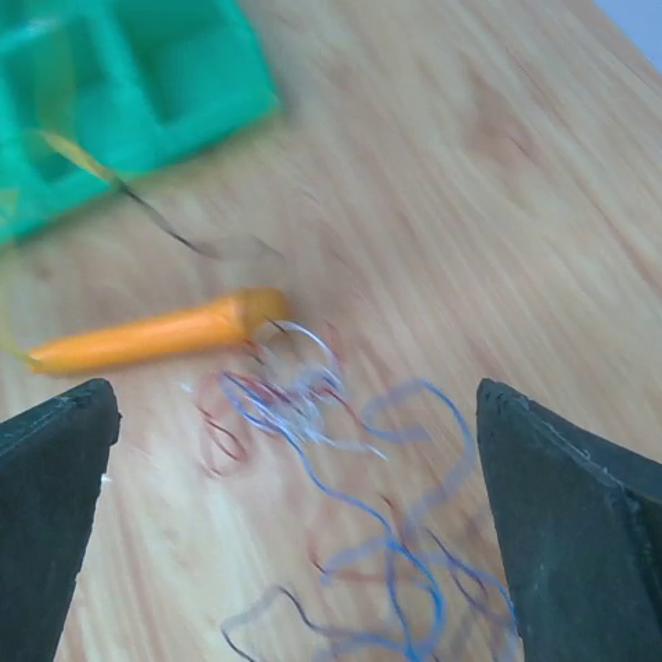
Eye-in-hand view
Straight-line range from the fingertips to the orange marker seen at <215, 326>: 33.6 centimetres.
